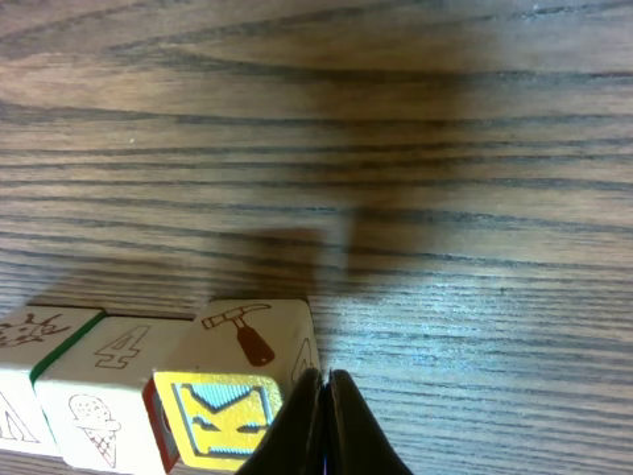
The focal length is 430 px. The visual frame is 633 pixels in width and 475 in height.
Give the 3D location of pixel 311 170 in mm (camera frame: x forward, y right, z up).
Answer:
(101, -1, 16)

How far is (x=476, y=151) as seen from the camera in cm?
9.2

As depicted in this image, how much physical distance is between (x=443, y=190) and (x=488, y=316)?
3.5cm

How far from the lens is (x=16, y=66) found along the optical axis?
106 mm

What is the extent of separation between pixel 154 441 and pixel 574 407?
10.9cm

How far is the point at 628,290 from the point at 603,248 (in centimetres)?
1.3

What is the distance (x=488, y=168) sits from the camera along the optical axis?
0.09 m

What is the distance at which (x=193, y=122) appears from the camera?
102 mm

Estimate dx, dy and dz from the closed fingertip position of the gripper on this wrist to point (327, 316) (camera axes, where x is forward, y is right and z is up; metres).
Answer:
(0.021, 0.002, 0.013)

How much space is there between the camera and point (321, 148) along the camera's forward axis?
0.323 ft

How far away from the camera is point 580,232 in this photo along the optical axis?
0.09 metres

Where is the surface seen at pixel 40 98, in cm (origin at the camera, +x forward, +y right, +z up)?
(10.8, -6.9, 3.5)

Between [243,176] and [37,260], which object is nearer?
[243,176]

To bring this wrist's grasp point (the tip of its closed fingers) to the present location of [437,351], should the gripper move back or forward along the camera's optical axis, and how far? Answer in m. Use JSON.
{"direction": "forward", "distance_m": 0.019}

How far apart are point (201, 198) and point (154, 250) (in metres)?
0.02

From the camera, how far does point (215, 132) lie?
0.335 ft

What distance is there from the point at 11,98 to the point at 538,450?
17.2 centimetres

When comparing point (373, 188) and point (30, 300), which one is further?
point (30, 300)

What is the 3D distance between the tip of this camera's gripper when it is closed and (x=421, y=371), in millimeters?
36

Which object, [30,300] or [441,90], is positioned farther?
[30,300]

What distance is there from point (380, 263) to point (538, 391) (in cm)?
5.6

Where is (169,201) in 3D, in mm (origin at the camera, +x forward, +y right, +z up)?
(112, -38, 9)

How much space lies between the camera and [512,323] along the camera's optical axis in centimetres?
10.7

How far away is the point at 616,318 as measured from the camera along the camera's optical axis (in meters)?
0.10

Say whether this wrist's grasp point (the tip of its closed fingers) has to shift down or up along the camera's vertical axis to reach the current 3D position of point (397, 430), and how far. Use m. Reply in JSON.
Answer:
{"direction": "down", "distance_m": 0.024}
